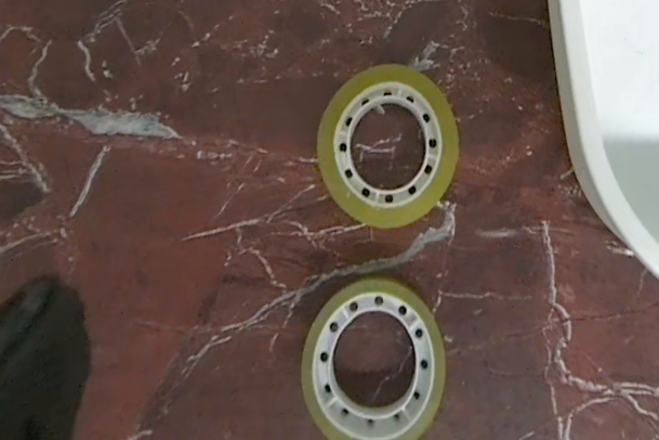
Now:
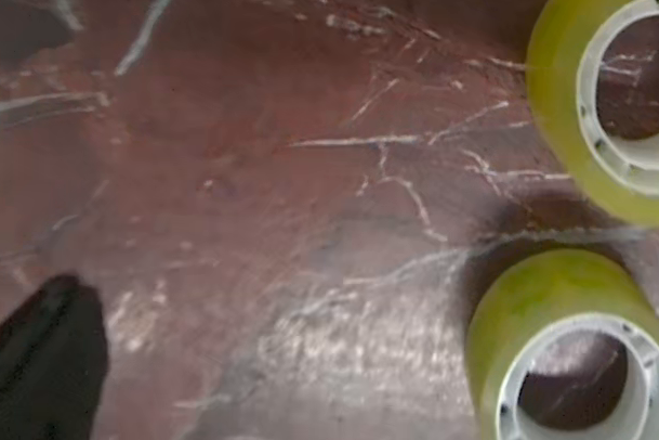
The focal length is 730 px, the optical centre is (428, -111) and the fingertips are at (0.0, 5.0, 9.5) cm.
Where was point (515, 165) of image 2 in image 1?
[324, 225]
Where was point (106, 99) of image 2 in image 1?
[65, 232]
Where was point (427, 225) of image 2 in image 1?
[272, 278]
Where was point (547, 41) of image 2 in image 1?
[322, 137]
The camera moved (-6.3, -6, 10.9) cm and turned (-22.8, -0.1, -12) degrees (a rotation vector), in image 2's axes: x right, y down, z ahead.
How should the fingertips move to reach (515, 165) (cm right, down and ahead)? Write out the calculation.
Match in image 1: (324, 225)
Lens distortion: small
Corrected for the turn = (324, 225) rotated by (22.8, 0.1, 12) degrees = (301, -110)
Parallax in y = -110 − 165 = -275 px
Pixels from centre = -110 − (-111) = 1 px
Depth = (focal length × move down − pixels from centre × move ahead) / parallax = (730 × (-6) − 1 × 10.9) / (-275) = (-4380 − 10.9) / (-275) = -4390.9 / (-275) = 16.0 cm
Right of the camera ≈ 1.9 cm
Down from the camera ≈ 5.6 cm
From the fingertips = (right, down, depth) − fingertips = (1.9, 5.6, 16.0) − (0.0, 5.0, 9.5) = (1.9, 0.6, 6.5) cm
Between the fingers? no
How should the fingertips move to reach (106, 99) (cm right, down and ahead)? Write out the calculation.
Match in image 1: (65, 232)
Lens distortion: small, but non-square pixels can throw off triangulation
Depth ≈ 14.4 cm
Right of the camera ≈ -6.4 cm
Down from the camera ≈ 3.9 cm
From the fingertips = (right, down, depth) − fingertips = (-6.4, 3.9, 14.4) − (0.0, 5.0, 9.5) = (-6.4, -1.1, 4.9) cm
Between the fingers? no
